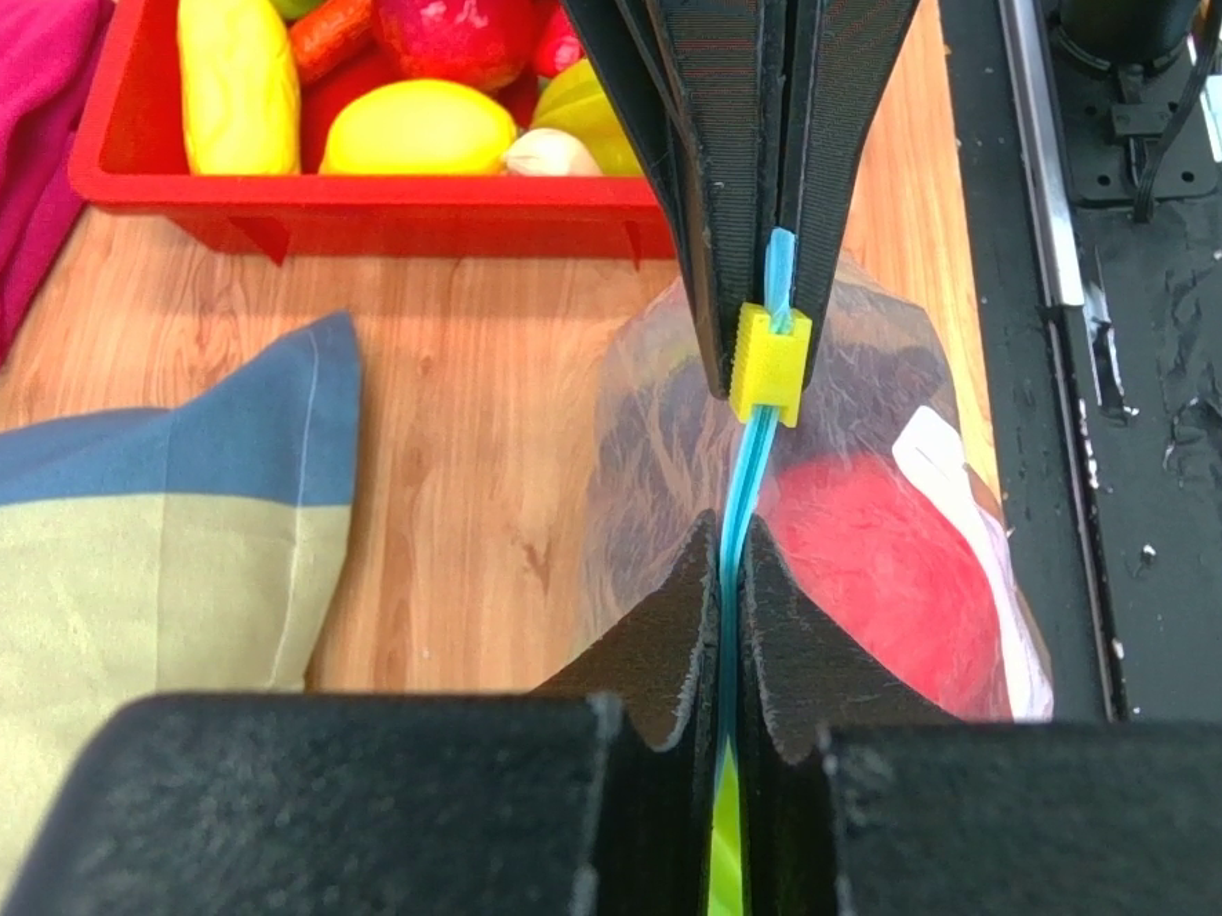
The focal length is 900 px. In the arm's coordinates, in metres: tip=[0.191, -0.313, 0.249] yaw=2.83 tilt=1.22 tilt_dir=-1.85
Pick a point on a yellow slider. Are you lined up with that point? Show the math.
Yellow slider: pixel (768, 363)
Spot straight below the gripper: (780, 664)
Gap right in the image ≈ 0.008 m
Gap up in the image ≈ 0.014 m
Image right, in the arm's axes = (cos(yaw), sin(yaw)) = (cos(2.83), sin(2.83)) = (-0.952, 0.307)
Image up, in the arm's axes = (-sin(yaw), cos(yaw)) = (-0.307, -0.952)
Move = gap right * image right + gap up * image up = 0.008 * (-0.952, 0.307) + 0.014 * (-0.307, -0.952) = (-0.012, -0.011) m
Target = tip + move = (0.191, -0.313) + (-0.012, -0.011) = (0.179, -0.324) m
Length of the move = sqrt((-0.012)^2 + (-0.011)^2) = 0.016 m
Lined up (within 0.02 m)? 0.016 < 0.02, so yes
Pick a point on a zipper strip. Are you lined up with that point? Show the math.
Zipper strip: pixel (728, 553)
Spot straight below the gripper: (780, 664)
Gap right in the image ≈ 0.002 m
Gap up in the image ≈ -0.007 m, ignoring height (the point only appears above the landing spot because of the viewpoint)
Image right, in the arm's axes = (cos(yaw), sin(yaw)) = (cos(2.83), sin(2.83)) = (-0.952, 0.307)
Image up, in the arm's axes = (-sin(yaw), cos(yaw)) = (-0.307, -0.952)
Move = gap right * image right + gap up * image up = 0.002 * (-0.952, 0.307) + (-0.007) * (-0.307, -0.952) = (0.000, 0.007) m
Target = tip + move = (0.191, -0.313) + (0.000, 0.007) = (0.191, -0.306) m
Length of the move = sqrt(0.000^2 + 0.007^2) = 0.007 m
Lined up (within 0.02 m)? 0.007 < 0.02, so yes
